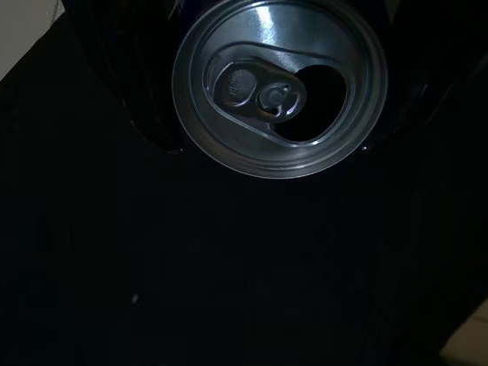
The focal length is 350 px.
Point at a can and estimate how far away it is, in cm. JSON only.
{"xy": [280, 74], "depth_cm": 7.6}
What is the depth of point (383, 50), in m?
0.074
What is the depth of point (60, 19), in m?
0.718
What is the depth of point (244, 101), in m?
0.082
